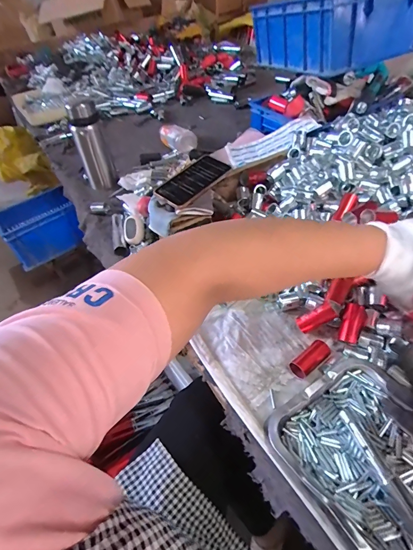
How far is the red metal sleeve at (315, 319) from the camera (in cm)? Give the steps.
Edges: (299, 329), (338, 305)
Actual span ≈ 7.3 cm
Span in the image = sqrt((338 - 299)^2 + (329 - 305)^2) = 46 px
Focal length ≈ 320 px
Depth = focal length * actual span / span in the image = 320 * 7.3 / 46 = 50.8 cm
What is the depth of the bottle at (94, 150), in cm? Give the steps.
Edges: (77, 98), (105, 190)
Actual span ≈ 24.5 cm
Span in the image = sqrt((105 - 77)^2 + (190 - 98)^2) = 96 px
Depth = focal length * actual span / span in the image = 320 * 24.5 / 96 = 81.7 cm
